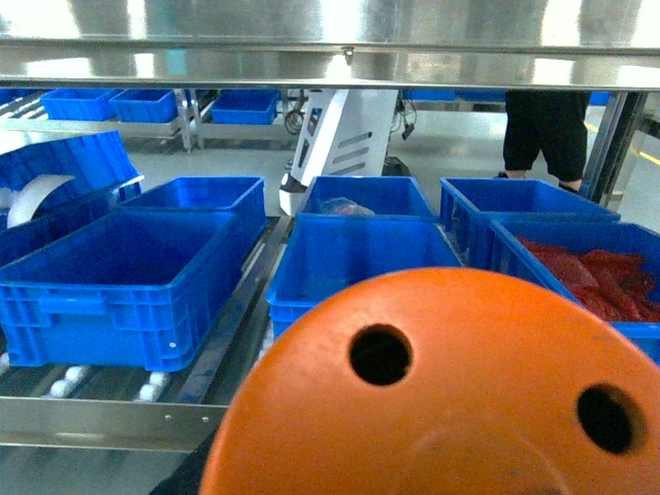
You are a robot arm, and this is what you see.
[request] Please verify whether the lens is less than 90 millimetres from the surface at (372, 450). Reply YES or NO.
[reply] YES
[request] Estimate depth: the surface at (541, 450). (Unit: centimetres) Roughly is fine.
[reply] Its depth is about 6 centimetres.
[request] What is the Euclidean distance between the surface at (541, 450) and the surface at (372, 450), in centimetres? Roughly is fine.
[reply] It comes to 3 centimetres.
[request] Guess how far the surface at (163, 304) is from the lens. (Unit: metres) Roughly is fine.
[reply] About 0.64 metres from the camera.
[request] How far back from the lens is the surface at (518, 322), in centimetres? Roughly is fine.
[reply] Estimated at 8 centimetres.
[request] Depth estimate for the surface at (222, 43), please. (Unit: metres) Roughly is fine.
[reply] I'd estimate 0.35 metres.
